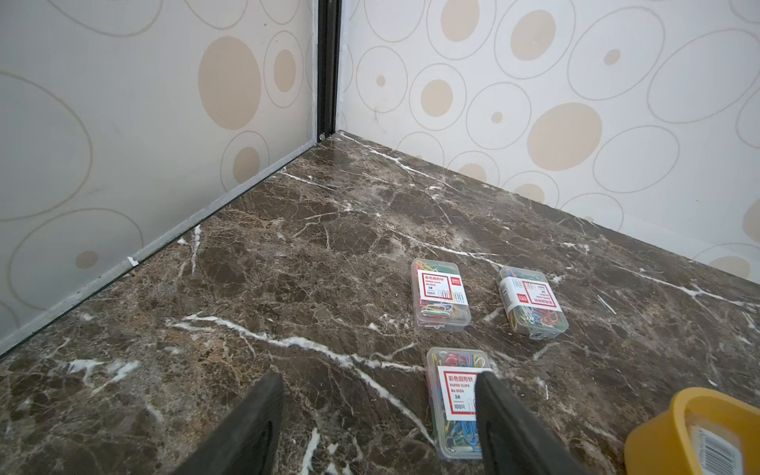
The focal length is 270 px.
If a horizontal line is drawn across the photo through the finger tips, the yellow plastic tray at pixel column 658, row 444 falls below it.
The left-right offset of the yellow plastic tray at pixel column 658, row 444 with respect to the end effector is 18.9 centimetres right.
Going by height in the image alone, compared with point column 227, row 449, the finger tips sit higher.
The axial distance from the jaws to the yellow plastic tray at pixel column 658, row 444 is 3.7 centimetres.
